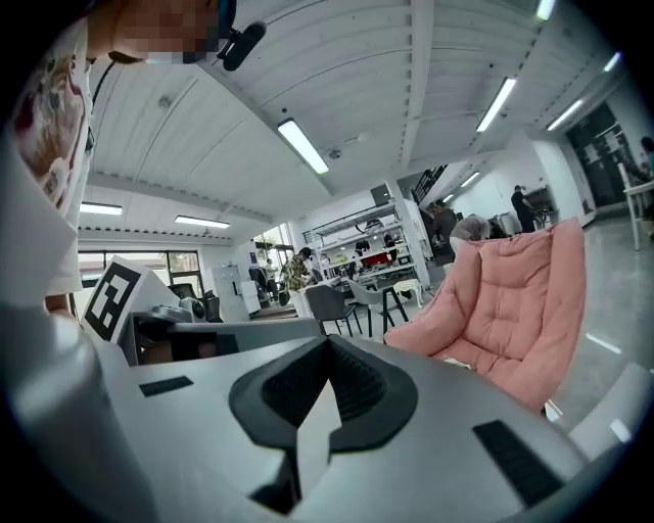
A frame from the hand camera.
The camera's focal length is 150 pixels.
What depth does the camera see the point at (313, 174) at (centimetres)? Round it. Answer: Depth: 258 cm.
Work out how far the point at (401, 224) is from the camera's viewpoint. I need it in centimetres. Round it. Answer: Looks like 293 cm.
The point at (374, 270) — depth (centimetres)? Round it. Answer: Roughly 306 cm.
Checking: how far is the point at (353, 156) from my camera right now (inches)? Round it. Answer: Estimated at 100 in.
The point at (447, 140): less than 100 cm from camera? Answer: No.
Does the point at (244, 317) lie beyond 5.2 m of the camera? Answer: No.
